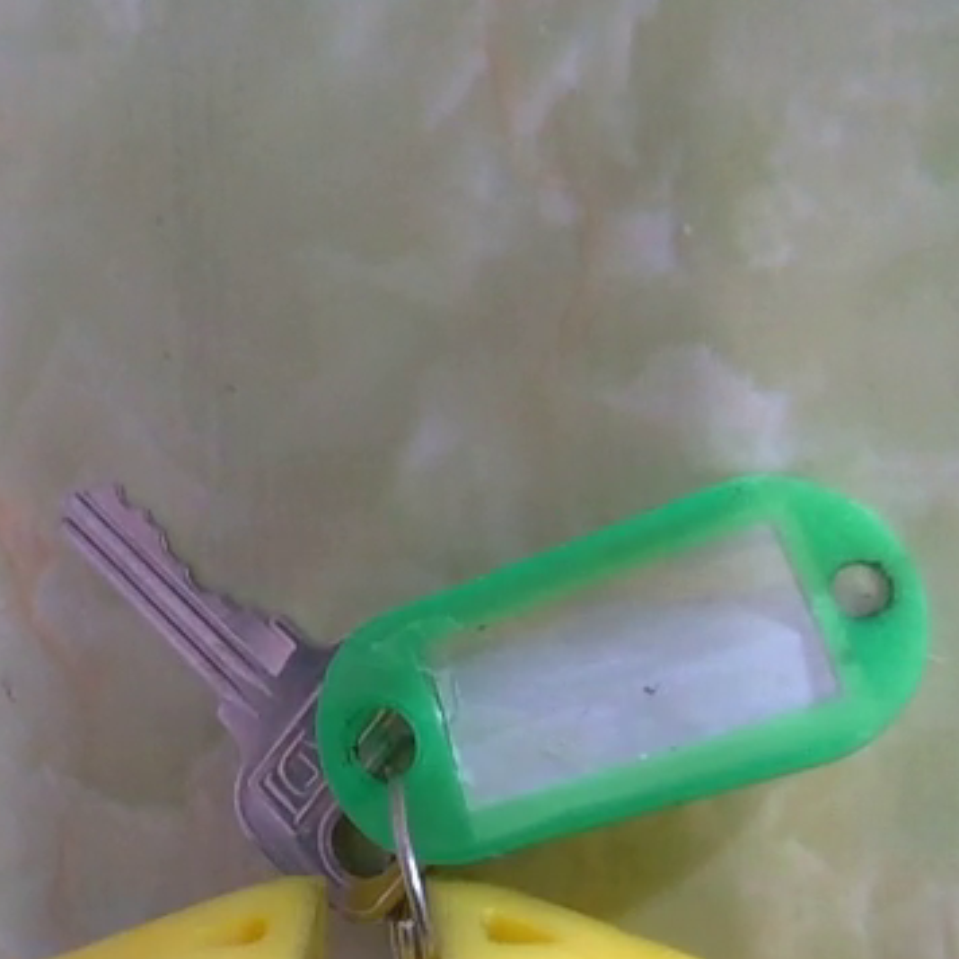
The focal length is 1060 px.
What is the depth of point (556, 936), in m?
0.078
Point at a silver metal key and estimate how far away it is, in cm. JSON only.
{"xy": [262, 666], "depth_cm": 10.2}
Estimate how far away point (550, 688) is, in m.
0.086
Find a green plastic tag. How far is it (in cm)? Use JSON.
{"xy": [723, 639], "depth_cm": 8.1}
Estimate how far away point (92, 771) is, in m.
0.112
